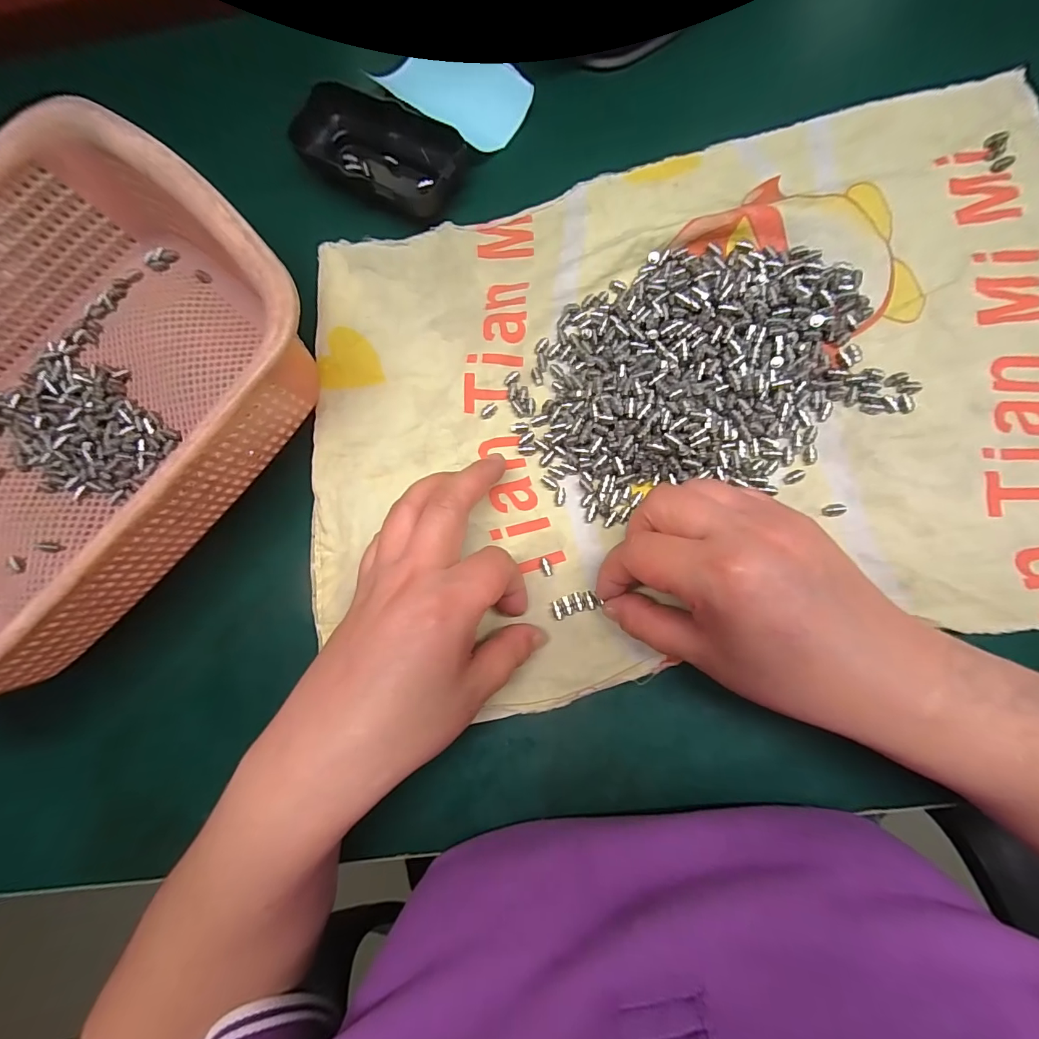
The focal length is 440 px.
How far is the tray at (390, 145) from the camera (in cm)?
27.7
